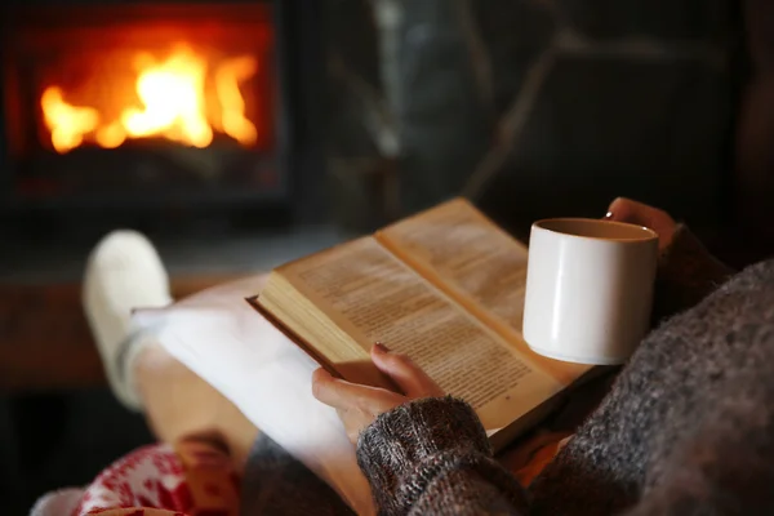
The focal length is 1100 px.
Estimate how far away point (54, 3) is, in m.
1.379
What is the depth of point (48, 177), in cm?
144.6
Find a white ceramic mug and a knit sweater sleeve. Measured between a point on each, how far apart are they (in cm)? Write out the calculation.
White ceramic mug: at (588, 289), depth ≈ 70.9 cm
Knit sweater sleeve: at (435, 462), depth ≈ 64.3 cm
Difference in the image plane ≈ 14.2 cm
Depth difference = 70.9 - 64.3 = 6.6 cm
Straight-line distance = sqrt(difference in the image plane^2 + depth difference^2) = sqrt(14.2^2 + 6.6^2) = 15.7 cm
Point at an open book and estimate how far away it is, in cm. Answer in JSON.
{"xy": [426, 312], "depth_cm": 79.7}
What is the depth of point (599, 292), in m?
0.708
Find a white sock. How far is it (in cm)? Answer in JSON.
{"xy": [116, 299], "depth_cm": 123.0}
